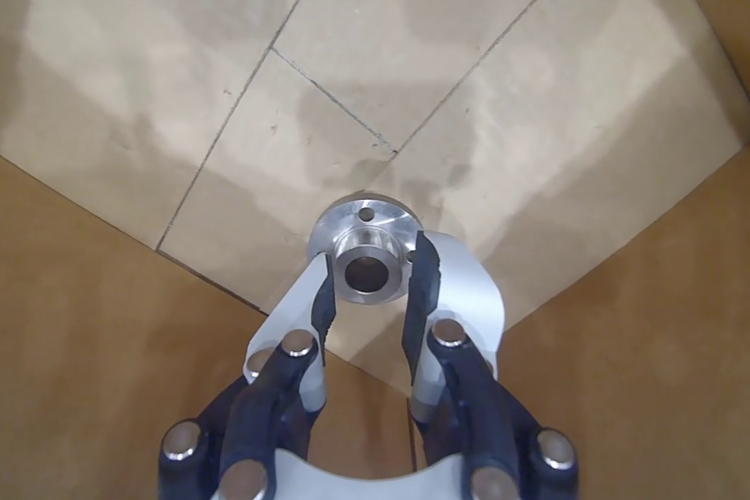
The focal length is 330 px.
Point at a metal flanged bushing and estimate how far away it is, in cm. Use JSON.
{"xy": [369, 234], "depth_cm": 13.8}
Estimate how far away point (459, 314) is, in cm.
9.9
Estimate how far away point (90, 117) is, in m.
0.129
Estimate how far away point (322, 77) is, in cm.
12.3
